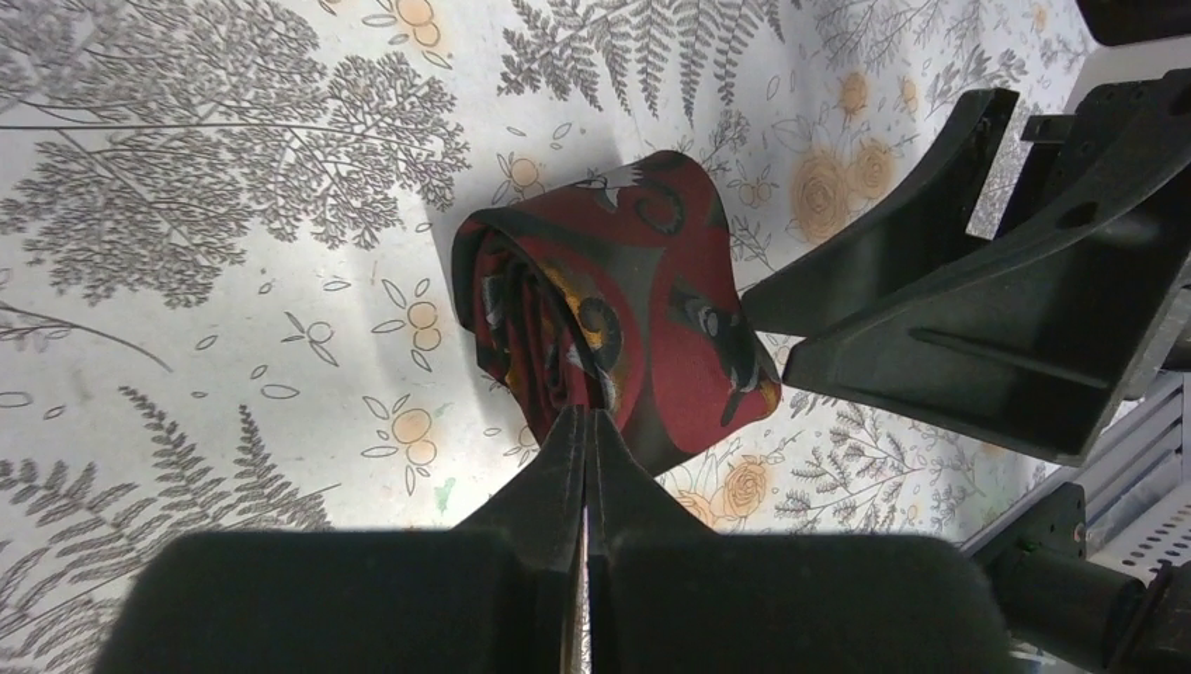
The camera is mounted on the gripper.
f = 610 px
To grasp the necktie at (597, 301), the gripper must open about 8.7cm.
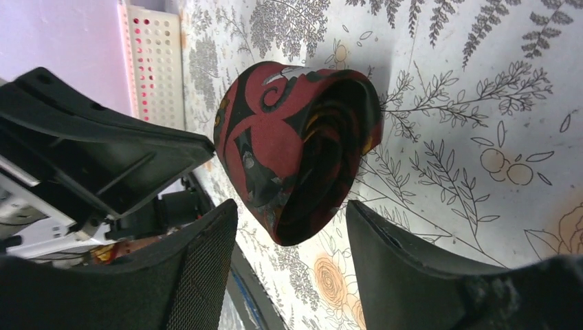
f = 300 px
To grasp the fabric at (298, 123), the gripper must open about 9.3cm.
